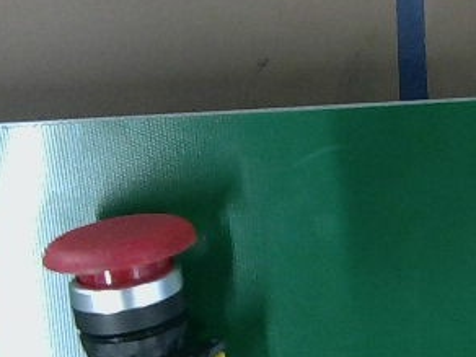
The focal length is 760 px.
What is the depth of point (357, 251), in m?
0.219
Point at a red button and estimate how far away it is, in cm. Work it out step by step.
Position in the image: (118, 251)
Edge pixels: (50, 269), (194, 233)
Size in the image = sqrt((194 - 50)**2 + (269 - 233)**2) = 148 px
True size ~ 3.9 cm
Distance = focal length * true size / size in the image = 760 * 3.9 / 148 = 20.0 cm
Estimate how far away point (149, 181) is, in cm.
21.8
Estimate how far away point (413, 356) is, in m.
0.221
